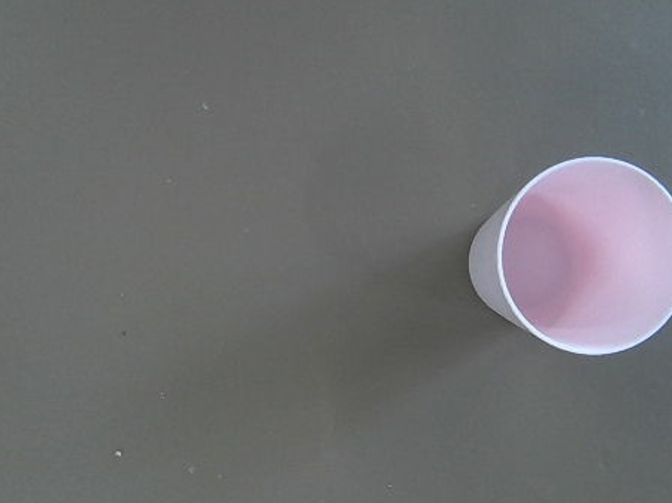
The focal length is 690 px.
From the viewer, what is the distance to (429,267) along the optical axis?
0.357 meters

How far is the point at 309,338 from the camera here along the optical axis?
0.350 metres

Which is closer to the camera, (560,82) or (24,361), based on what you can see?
(24,361)

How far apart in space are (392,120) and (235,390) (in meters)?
0.158

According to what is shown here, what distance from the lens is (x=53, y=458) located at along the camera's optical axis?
1.103 ft

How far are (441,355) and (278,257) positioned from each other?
97 mm

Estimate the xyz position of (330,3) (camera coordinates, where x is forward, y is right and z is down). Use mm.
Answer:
(360, -3, -126)

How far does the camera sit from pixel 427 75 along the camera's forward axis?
362 mm

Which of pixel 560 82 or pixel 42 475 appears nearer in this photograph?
pixel 42 475

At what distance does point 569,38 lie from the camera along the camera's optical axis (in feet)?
1.211

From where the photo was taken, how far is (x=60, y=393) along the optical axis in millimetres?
338

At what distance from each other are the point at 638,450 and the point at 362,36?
25.3cm

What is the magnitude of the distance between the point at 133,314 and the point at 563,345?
0.663 ft

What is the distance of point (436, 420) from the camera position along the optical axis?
0.352 m

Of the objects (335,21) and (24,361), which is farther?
(335,21)

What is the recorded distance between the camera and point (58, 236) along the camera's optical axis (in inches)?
13.49

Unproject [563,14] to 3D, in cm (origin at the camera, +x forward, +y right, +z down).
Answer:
(37.0, 11.6, -12.1)

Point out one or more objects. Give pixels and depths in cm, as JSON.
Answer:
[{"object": "pink cup", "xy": [587, 254], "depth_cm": 34.4}]
